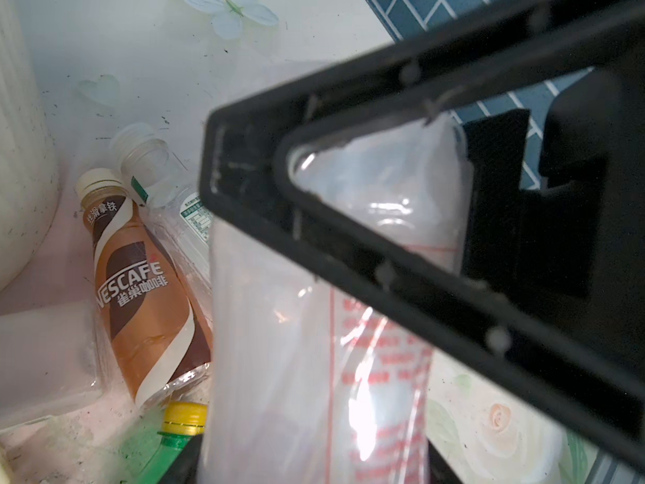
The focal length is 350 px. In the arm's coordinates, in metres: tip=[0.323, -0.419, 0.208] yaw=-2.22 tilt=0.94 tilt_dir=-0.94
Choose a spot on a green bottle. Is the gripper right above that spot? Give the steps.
Green bottle: at (183, 425)
Where the gripper would land: (201, 426)
Error right in the picture ≈ -0.018 m
Error up in the picture ≈ 0.002 m
Picture right, in the arm's axes = (cos(yaw), sin(yaw)) = (cos(-2.22), sin(-2.22)) = (-0.605, -0.797)
Picture up, in the arm's axes = (-sin(yaw), cos(yaw)) = (0.797, -0.605)
Move = error right × picture right + error up × picture up = -0.018 × (-0.605, -0.797) + 0.002 × (0.797, -0.605) = (0.012, 0.013) m
New position = tip + move = (0.323, -0.419) + (0.012, 0.013) = (0.335, -0.406) m
Length of the move = √(0.012² + 0.013²) = 0.018 m
Lined up (within 0.02 m)? 0.018 < 0.02, so yes
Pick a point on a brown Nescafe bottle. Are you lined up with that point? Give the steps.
Brown Nescafe bottle: at (162, 337)
Where the gripper would land: (201, 426)
Error right in the picture ≈ -0.037 m
Error up in the picture ≈ 0.047 m
Picture right, in the arm's axes = (cos(yaw), sin(yaw)) = (cos(-2.22), sin(-2.22)) = (-0.605, -0.797)
Picture up, in the arm's axes = (-sin(yaw), cos(yaw)) = (0.797, -0.605)
Move = error right × picture right + error up × picture up = -0.037 × (-0.605, -0.797) + 0.047 × (0.797, -0.605) = (0.060, 0.001) m
New position = tip + move = (0.323, -0.419) + (0.060, 0.001) = (0.383, -0.418) m
Length of the move = √(0.060² + 0.001²) = 0.060 m
Lined up (within 0.02 m)? 0.060 ≥ 0.02, so no
